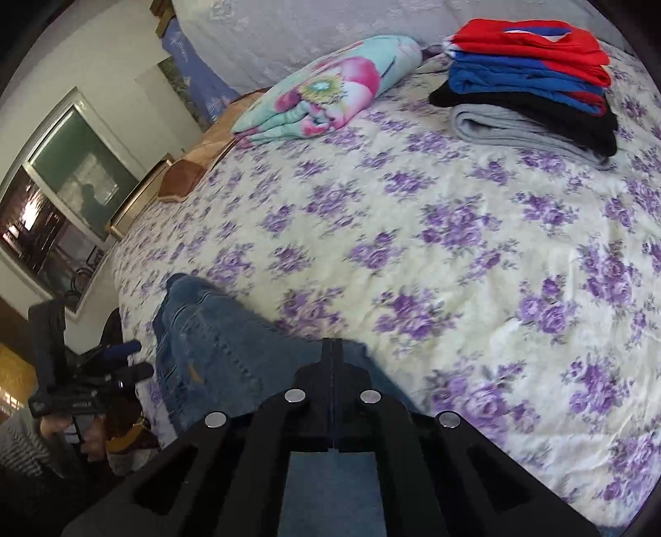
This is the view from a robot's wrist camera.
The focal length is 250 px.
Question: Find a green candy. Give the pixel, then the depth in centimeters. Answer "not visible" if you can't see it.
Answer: not visible

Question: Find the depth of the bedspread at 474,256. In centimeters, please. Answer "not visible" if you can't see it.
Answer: 18.0 cm

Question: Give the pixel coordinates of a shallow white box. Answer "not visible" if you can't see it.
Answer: not visible

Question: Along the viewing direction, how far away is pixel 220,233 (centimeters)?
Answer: 37.5 cm

